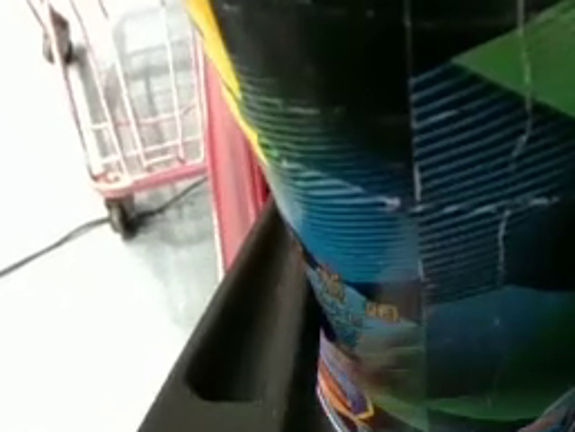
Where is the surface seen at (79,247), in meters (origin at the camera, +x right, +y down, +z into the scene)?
(-0.359, 0.056, 1.367)

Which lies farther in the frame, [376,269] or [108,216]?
[108,216]

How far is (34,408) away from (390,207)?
1238 millimetres

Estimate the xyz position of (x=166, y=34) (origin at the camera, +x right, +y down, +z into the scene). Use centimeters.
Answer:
(-24.6, -38.2, 159.6)

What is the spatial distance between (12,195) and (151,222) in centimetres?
28.6

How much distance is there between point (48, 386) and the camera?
122.4 centimetres

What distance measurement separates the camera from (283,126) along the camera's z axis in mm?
67

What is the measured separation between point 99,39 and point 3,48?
0.270m

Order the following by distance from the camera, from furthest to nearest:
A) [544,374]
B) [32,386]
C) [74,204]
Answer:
[74,204] > [32,386] > [544,374]

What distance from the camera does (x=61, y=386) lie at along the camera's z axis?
1.219m

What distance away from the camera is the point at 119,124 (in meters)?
1.457

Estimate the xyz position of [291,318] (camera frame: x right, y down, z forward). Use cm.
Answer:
(0.1, 1.3, 9.5)

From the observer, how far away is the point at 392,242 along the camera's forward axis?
2.95 inches

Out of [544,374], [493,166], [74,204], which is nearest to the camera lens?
[493,166]

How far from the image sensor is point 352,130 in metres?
0.063

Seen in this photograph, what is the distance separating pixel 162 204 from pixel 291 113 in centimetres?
134.4

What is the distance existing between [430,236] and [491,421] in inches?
2.03

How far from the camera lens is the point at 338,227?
3.01 inches

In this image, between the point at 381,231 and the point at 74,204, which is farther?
the point at 74,204

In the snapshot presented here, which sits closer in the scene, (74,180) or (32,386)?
(32,386)

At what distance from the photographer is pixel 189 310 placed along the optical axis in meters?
1.248

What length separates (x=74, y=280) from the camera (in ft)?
4.357
